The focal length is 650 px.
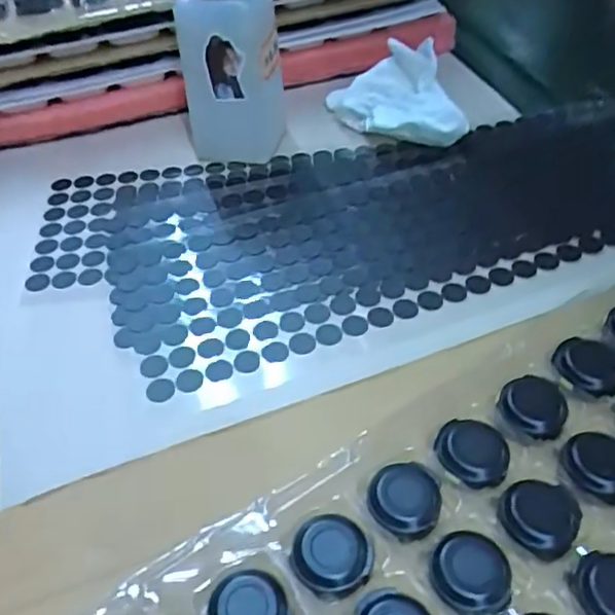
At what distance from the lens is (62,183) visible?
43.9 cm

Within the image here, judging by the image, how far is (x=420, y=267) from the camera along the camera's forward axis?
0.369m

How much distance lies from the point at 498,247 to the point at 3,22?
13.58 inches

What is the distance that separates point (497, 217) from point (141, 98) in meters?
0.274

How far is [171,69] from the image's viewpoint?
0.472 m

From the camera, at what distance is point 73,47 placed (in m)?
0.437

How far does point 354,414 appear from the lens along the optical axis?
297mm

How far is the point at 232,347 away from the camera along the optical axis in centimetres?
33.6

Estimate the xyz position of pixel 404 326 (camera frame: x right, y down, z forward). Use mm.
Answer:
(52, 10, 343)

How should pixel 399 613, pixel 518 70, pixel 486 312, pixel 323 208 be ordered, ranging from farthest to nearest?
pixel 518 70
pixel 323 208
pixel 486 312
pixel 399 613

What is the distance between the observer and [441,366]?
0.318 metres

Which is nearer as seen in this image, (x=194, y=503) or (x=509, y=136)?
(x=194, y=503)

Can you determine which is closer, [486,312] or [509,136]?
[486,312]

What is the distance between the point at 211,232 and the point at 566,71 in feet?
1.383

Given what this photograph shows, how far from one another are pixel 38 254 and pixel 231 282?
0.397 feet

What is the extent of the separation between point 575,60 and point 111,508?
0.572m

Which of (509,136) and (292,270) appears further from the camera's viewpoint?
(509,136)

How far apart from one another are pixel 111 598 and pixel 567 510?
0.180 meters

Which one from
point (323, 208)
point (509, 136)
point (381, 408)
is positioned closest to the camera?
point (381, 408)

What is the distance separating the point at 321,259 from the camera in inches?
14.86

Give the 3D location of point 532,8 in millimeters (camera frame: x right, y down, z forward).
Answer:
(195, -259, 561)

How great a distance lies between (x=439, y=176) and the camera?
428 millimetres

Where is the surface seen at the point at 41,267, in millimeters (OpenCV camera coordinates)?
(-156, -23, 380)
